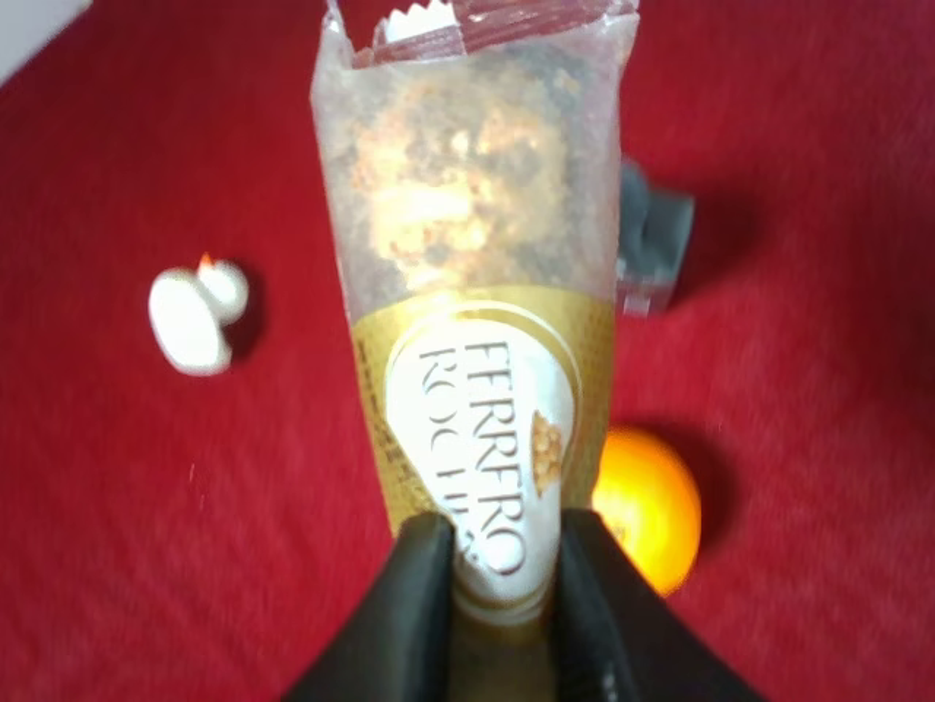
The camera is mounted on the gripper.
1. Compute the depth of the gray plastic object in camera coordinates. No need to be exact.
33 centimeters
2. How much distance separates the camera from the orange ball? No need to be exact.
36 centimeters
